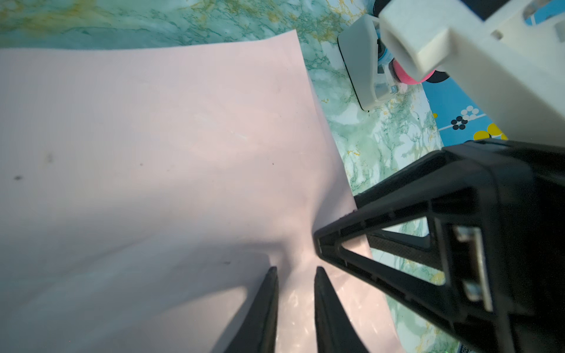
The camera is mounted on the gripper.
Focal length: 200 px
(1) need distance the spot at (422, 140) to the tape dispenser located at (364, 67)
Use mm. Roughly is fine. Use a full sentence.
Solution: In the real scene, the spot at (422, 140) and the tape dispenser located at (364, 67) are separated by 224 millimeters, point to point.
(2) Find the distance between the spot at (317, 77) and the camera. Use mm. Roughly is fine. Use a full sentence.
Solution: Looking through the camera, the spot at (317, 77) is about 257 millimeters away.
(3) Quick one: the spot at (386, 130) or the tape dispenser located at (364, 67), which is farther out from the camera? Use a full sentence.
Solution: Of the tape dispenser located at (364, 67) and the spot at (386, 130), the camera is farther from the spot at (386, 130).
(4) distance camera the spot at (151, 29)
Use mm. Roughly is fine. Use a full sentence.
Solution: Seen from the camera, the spot at (151, 29) lies at a depth of 154 millimeters.
